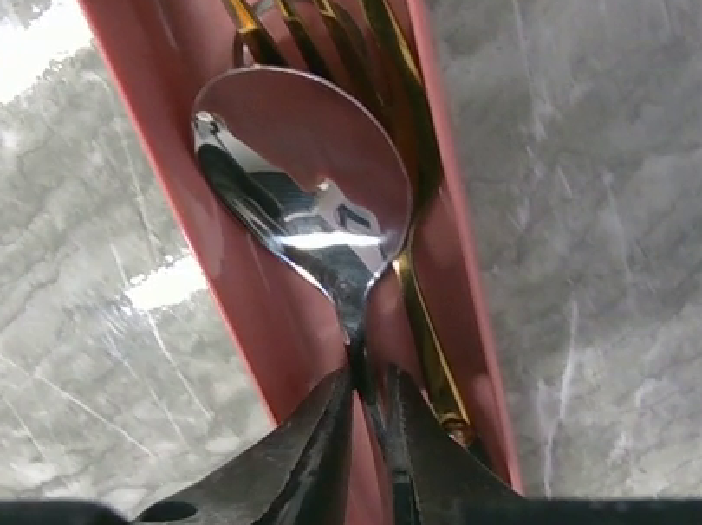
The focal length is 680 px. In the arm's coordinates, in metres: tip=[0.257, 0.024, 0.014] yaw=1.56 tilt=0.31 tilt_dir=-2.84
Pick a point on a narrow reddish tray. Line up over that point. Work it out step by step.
Narrow reddish tray: at (163, 33)
Where the gripper would land: (366, 384)
Offset right in the picture ≈ -0.031 m
Offset up in the picture ≈ 0.073 m
Picture right, in the arm's axes = (cos(yaw), sin(yaw)) = (cos(1.56), sin(1.56)) = (0.011, 1.000)
Picture up, in the arm's axes = (-sin(yaw), cos(yaw)) = (-1.000, 0.011)
Move = offset right × picture right + offset up × picture up = -0.031 × (0.011, 1.000) + 0.073 × (-1.000, 0.011) = (-0.073, -0.030) m
Target = tip + move = (0.257, 0.024) + (-0.073, -0.030) = (0.184, -0.006) m
Length of the move = √((-0.073)² + (-0.030)²) = 0.079 m
Lined up to begin with (within 0.02 m)? 0.079 ≥ 0.02, so no
